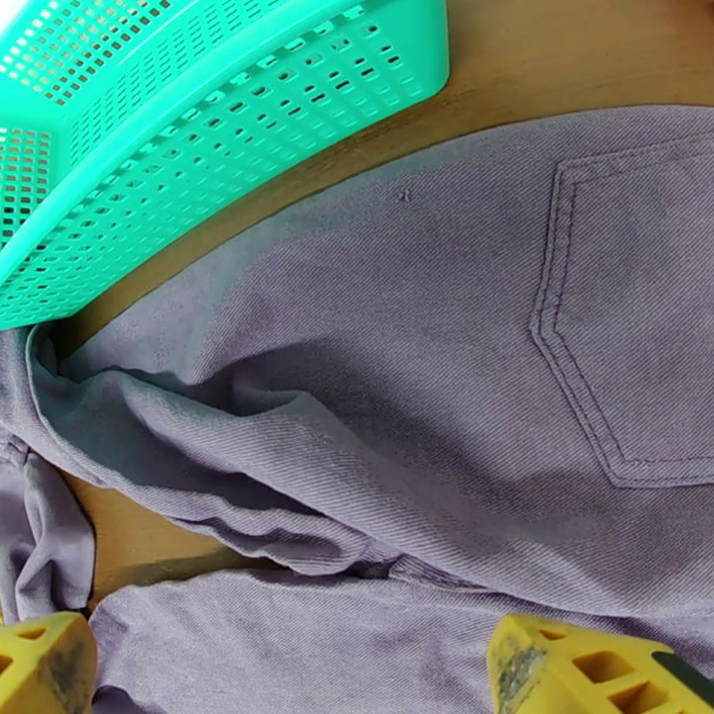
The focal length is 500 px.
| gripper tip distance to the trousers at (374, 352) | 13.1 cm |
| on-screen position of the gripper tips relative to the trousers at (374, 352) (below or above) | below |
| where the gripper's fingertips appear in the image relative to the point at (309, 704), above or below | above |
